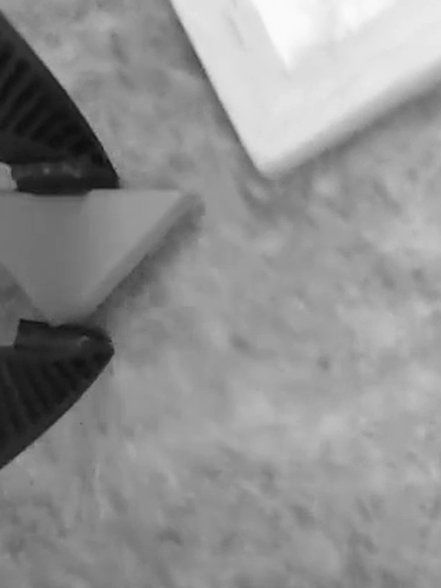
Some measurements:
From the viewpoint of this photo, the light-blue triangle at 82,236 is 10.8 centimeters away.
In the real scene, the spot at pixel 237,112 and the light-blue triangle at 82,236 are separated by 3.4 centimeters, point to point.
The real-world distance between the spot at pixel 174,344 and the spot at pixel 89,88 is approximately 4.9 centimeters.
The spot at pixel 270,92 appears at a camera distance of 9.4 centimeters.
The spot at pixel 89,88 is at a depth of 11.7 centimeters.
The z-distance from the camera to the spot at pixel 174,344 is 11.4 centimeters.
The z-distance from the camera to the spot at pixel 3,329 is 12.9 centimeters.
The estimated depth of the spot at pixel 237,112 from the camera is 9.6 centimeters.
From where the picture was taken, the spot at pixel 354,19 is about 9.6 centimeters away.
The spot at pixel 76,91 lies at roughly 11.8 centimeters from the camera.
